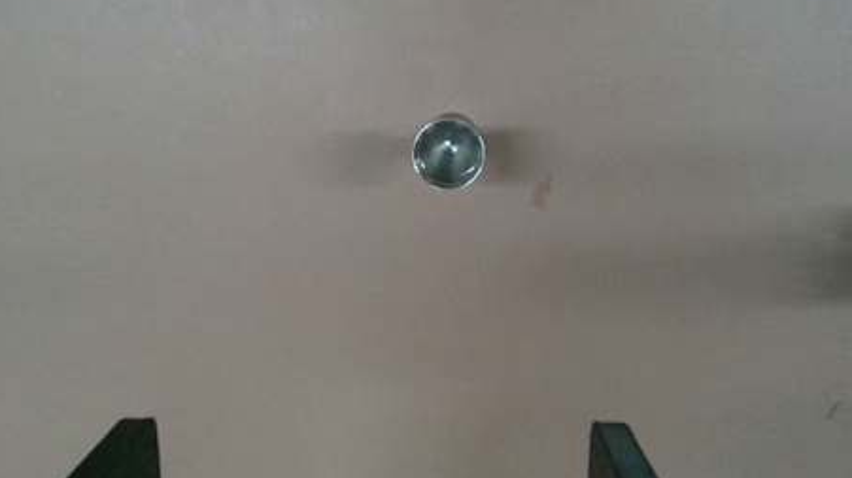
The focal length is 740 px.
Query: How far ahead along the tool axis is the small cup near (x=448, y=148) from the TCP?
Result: Roughly 322 mm.
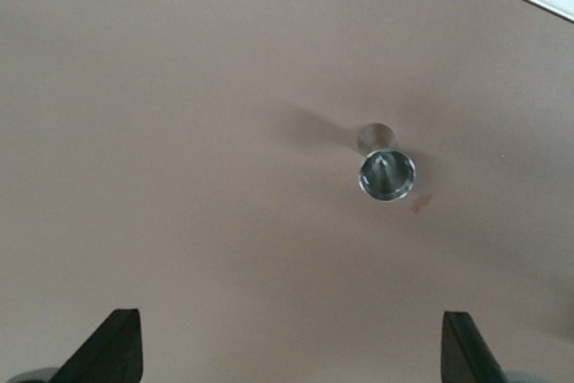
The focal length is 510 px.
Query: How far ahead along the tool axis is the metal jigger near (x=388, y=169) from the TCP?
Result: Roughly 273 mm.
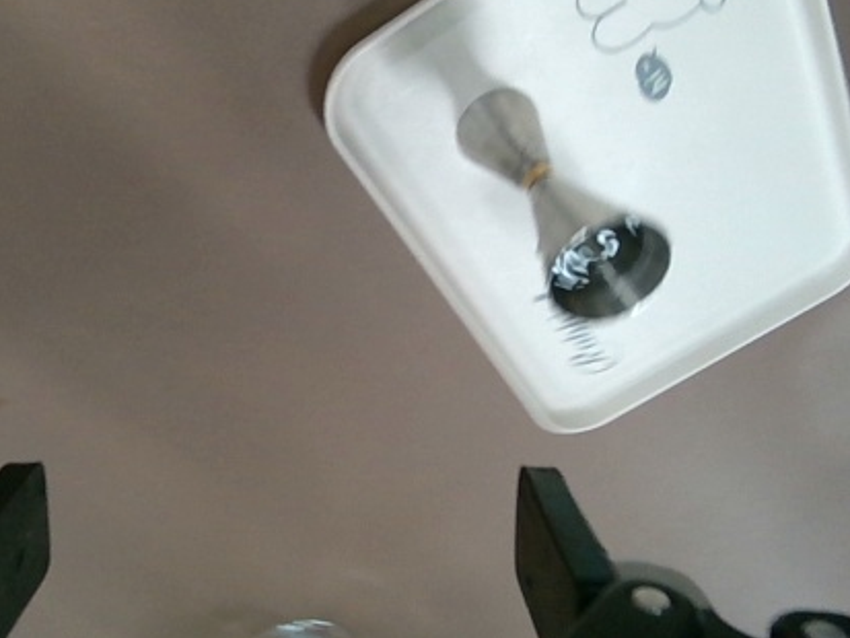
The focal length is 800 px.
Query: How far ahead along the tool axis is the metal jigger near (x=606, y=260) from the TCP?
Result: Roughly 120 mm.
